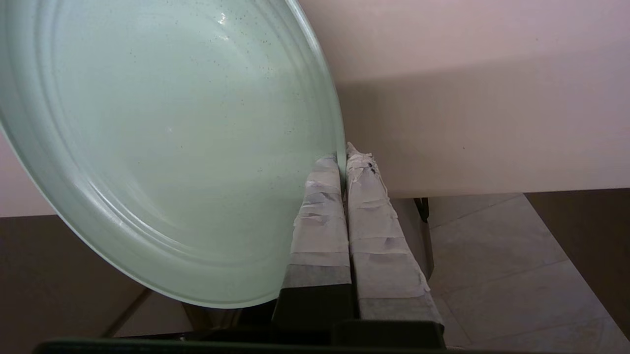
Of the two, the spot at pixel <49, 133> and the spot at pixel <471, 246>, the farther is the spot at pixel <471, 246>.
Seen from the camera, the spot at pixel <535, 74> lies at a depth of 17 centimeters.
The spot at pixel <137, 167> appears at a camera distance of 19 centimeters.
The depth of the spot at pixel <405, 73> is 18 centimeters.
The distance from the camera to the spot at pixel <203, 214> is 20 centimeters.
